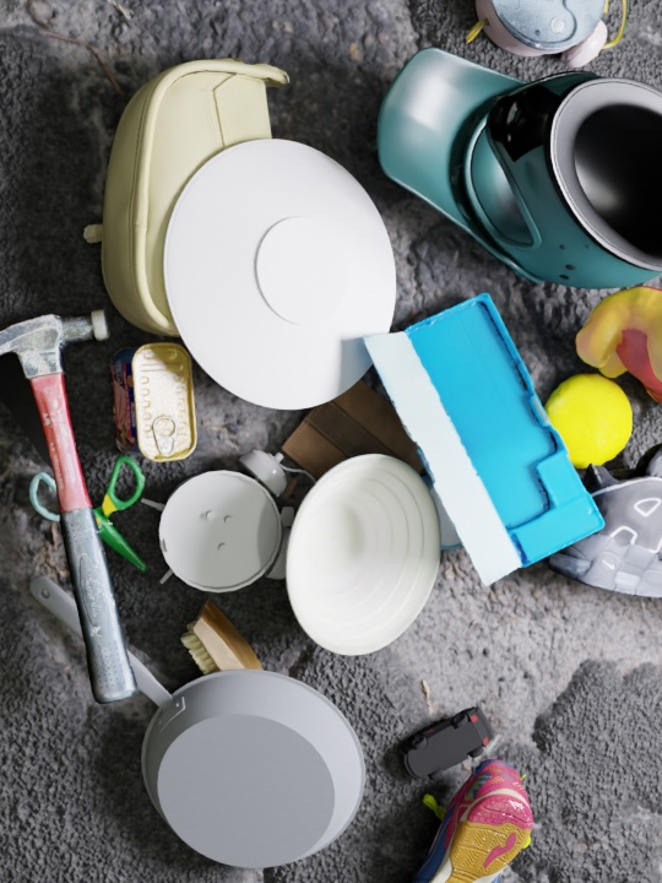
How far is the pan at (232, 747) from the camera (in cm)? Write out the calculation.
Edge pixels: (141, 759), (363, 759)
Real size ≈ 19.3 cm
Size in the image = 363 − 141 = 222 px
Focal length ≈ 1120 px
Depth = focal length × real size / size in the image = 1120 × 19.3 / 222 = 97.4 cm
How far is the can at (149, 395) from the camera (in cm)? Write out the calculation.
Edge pixels: (156, 342), (155, 462)
Real size ≈ 10.3 cm
Size in the image = √((156 − 155)² + (462 − 342)²) = 120 px
Depth = focal length × real size / size in the image = 1120 × 10.3 / 120 = 96.1 cm
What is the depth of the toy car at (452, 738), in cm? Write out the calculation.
Edge pixels: (402, 762), (490, 722)
Real size ≈ 9.2 cm
Size in the image = √((490 − 402)² + (762 − 722)²) = 97 px
Depth = focal length × real size / size in the image = 1120 × 9.2 / 97 = 106.2 cm
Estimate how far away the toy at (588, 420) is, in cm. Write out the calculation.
Edge pixels: (571, 376), (614, 458)
Real size ≈ 9.0 cm
Size in the image = √((614 − 571)² + (458 − 376)²) = 93 px
Depth = focal length × real size / size in the image = 1120 × 9.0 / 93 = 108.4 cm
